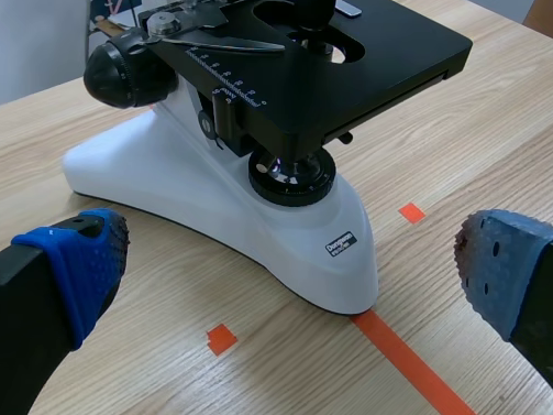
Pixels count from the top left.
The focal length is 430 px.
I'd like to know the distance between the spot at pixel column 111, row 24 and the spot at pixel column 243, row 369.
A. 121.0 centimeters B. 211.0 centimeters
A. 121.0 centimeters
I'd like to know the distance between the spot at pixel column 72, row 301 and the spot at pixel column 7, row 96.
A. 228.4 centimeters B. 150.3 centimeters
B. 150.3 centimeters
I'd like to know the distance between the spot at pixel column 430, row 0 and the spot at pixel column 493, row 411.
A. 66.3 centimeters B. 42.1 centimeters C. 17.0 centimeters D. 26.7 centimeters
A. 66.3 centimeters
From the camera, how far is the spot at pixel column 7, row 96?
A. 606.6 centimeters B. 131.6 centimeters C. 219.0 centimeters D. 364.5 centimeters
B. 131.6 centimeters
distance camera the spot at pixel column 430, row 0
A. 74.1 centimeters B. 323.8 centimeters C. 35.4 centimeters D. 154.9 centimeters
A. 74.1 centimeters
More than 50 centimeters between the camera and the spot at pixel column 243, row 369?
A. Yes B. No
B. No
